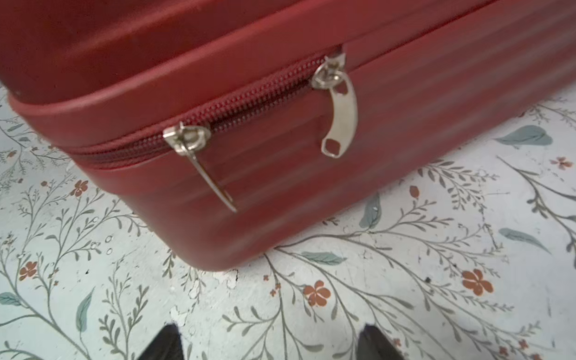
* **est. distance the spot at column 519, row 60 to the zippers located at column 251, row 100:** 15.5 cm.
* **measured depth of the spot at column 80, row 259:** 24.5 cm.
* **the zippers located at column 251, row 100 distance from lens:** 10.5 cm.
